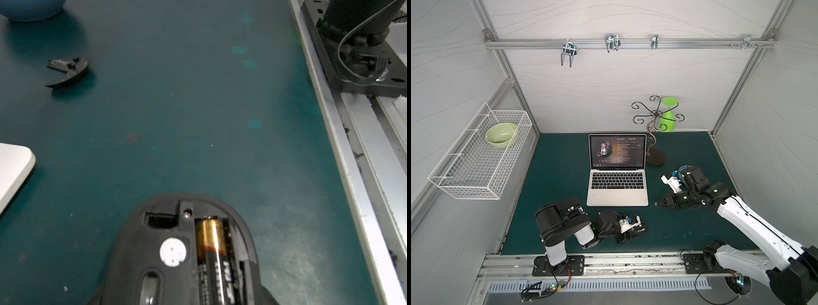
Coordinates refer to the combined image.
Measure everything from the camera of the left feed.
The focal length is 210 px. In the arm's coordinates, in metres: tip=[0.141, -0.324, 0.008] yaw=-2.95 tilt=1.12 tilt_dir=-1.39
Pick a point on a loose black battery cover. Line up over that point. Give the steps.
Loose black battery cover: at (69, 70)
Spot straight below the gripper: (182, 298)
Offset right in the image ≈ -0.109 m
Offset up in the image ≈ 0.182 m
Image right, in the arm's axes = (cos(yaw), sin(yaw)) = (cos(-2.95), sin(-2.95)) = (-0.982, -0.190)
Image up, in the arm's axes = (-sin(yaw), cos(yaw)) = (0.190, -0.982)
Move = offset right * image right + offset up * image up = -0.109 * (-0.982, -0.190) + 0.182 * (0.190, -0.982) = (0.142, -0.158) m
Goal = tip + move = (0.141, -0.324) + (0.142, -0.158) = (0.283, -0.482) m
Length of the move = sqrt(0.142^2 + (-0.158)^2) = 0.212 m
Lined up before the move (within 0.02 m)? 0.212 >= 0.02, so no
